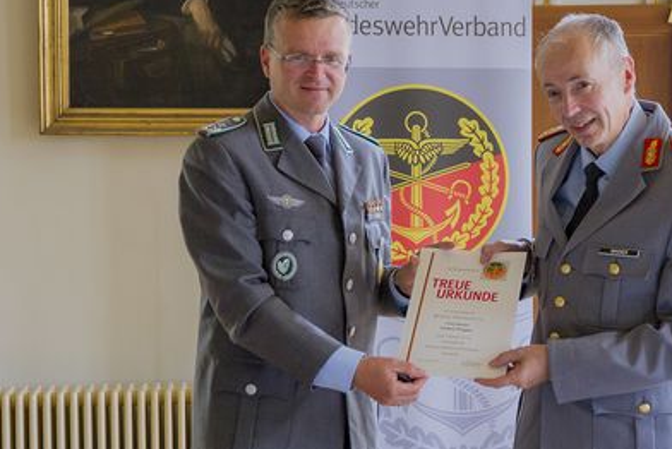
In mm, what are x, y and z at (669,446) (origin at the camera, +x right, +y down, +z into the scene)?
(579, 386, 2065)

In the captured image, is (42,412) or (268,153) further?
(42,412)

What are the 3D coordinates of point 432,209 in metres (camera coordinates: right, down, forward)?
(0.26, -0.04, 3.26)

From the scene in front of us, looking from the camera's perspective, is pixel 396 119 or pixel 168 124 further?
pixel 168 124

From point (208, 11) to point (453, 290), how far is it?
186 centimetres

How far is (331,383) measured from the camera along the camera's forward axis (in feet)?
7.27

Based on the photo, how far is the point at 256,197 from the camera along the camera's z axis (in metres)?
2.26

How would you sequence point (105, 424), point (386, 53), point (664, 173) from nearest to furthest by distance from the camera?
point (664, 173) → point (386, 53) → point (105, 424)

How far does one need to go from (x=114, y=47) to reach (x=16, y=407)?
1.18 m

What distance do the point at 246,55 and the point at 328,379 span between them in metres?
1.88

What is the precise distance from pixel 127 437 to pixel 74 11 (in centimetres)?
136

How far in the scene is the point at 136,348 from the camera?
400cm

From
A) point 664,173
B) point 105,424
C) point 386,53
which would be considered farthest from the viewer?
point 105,424

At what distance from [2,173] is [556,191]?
2.27m

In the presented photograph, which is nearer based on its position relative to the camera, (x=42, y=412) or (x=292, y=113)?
(x=292, y=113)

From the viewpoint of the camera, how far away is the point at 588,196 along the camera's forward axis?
7.10 ft

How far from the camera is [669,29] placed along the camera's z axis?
12.7ft

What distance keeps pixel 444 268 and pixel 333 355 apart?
1.01 feet

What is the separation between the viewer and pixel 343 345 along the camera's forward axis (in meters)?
2.25

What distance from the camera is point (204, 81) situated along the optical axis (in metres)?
3.88

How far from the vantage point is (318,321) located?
2290mm

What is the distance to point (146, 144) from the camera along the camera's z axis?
12.9 ft

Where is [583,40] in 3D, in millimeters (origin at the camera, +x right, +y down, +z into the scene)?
(428, -319, 2064)
